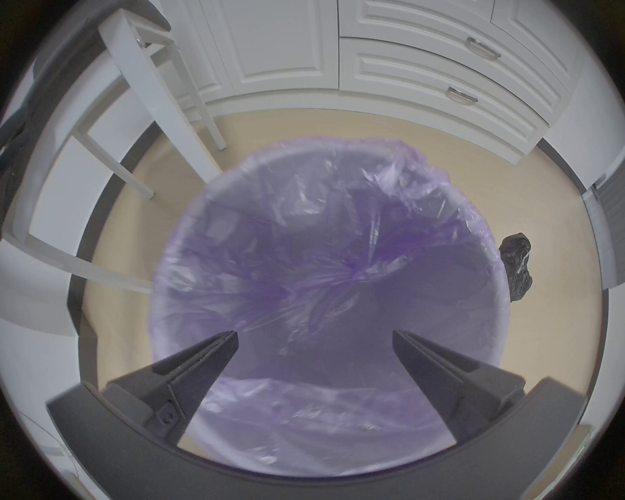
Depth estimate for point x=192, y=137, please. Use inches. 5.6 inches
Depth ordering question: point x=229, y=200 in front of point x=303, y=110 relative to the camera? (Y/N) Y
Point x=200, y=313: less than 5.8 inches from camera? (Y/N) Y
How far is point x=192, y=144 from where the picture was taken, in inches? 5.9 inches
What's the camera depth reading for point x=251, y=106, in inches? 21.2 inches
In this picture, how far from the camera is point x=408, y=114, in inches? 17.5 inches
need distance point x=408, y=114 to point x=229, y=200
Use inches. 27.0 inches
